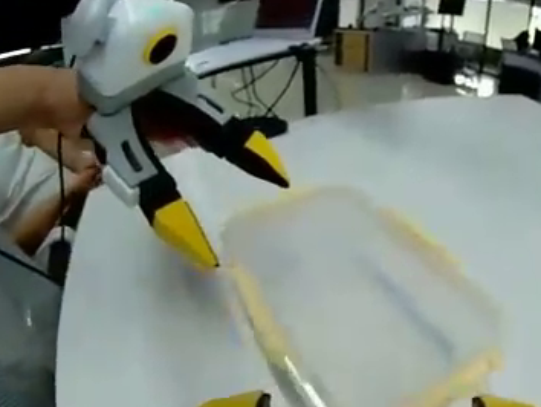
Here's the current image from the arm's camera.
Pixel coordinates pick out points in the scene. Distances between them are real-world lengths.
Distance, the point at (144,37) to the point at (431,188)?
33.6 cm

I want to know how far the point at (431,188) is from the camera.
35.0 cm

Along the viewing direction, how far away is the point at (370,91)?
365.2 cm

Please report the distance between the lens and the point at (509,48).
352.1 cm

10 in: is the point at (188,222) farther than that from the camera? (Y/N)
N

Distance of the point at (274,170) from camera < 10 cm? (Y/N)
N

